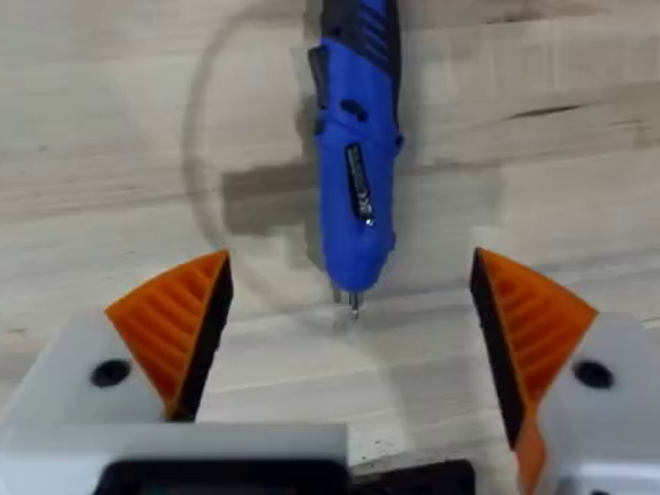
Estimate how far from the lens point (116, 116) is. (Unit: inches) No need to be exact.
12 inches.

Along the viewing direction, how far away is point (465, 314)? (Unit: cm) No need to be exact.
38 centimeters.

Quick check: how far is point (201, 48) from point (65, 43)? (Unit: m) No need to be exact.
0.08 meters.

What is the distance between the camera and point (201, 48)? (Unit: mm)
305 millimeters.

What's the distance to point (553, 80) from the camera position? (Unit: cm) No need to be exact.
33 centimeters.

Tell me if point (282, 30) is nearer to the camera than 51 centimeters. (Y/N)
Y.

